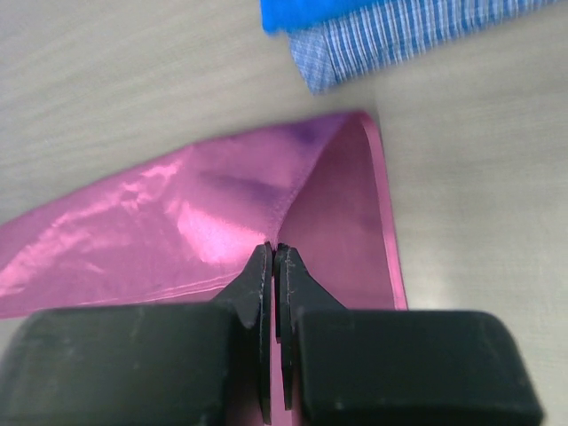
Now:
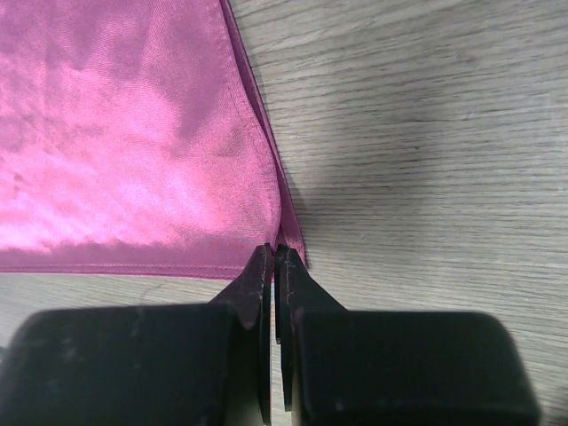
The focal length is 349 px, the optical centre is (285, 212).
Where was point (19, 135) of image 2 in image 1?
hidden
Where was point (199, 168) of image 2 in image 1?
hidden
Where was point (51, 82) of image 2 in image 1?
hidden
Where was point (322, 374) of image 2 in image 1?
on the gripper
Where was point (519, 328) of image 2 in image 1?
out of view
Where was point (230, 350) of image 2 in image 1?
on the gripper
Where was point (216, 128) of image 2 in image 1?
hidden
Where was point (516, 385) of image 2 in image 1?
on the gripper
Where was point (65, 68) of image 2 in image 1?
hidden
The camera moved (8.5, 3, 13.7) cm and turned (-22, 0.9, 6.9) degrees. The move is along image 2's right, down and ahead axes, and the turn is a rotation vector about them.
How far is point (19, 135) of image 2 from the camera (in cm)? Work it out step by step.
Match in image 1: hidden, so can't triangulate
Estimated depth: about 21.2 cm
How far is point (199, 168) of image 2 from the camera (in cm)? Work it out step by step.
Match in image 1: hidden, so can't triangulate
Estimated depth: about 16.3 cm
